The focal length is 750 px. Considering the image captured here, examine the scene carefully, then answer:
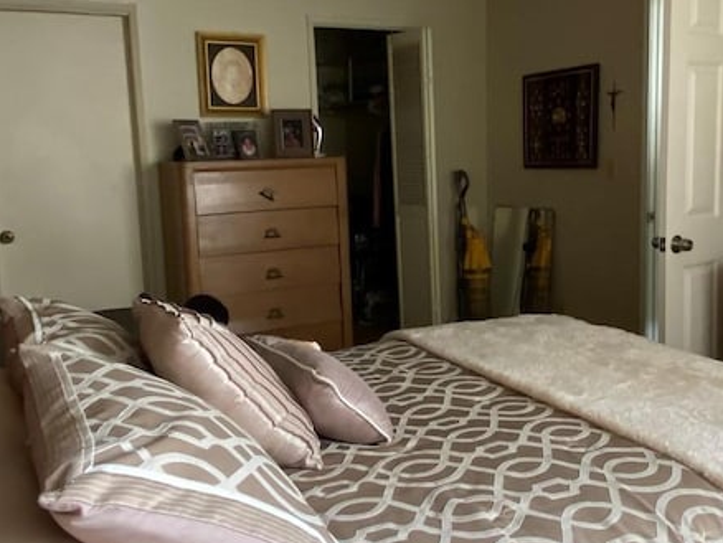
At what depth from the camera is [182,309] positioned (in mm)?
1543

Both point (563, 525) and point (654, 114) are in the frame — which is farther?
point (654, 114)

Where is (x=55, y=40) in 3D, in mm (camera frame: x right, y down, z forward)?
(-1506, -1145, 3797)

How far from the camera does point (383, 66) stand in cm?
550

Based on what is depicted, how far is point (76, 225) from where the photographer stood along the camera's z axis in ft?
13.0

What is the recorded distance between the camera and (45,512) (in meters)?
0.95

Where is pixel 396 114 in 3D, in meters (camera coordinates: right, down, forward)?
(0.23, -1.00, 4.77)

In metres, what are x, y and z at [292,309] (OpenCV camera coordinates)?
(-0.35, 0.20, 3.98)

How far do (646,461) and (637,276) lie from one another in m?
2.63

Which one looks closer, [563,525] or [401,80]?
[563,525]

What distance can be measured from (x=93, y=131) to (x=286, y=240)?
1129 millimetres

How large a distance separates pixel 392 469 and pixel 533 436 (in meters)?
0.31

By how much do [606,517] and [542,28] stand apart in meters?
3.61

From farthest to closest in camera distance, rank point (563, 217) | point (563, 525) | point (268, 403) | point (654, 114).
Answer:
point (563, 217) > point (654, 114) > point (268, 403) > point (563, 525)

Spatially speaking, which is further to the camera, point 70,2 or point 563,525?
point 70,2

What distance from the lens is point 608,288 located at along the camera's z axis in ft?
13.1

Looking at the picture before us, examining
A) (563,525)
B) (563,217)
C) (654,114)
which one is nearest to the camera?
(563,525)

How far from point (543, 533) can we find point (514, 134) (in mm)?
3732

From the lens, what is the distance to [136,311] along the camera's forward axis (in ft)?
5.25

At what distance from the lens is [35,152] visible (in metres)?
3.83

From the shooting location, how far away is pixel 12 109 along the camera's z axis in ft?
12.3

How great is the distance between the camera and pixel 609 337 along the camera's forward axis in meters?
2.12

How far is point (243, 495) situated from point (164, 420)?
0.52 feet
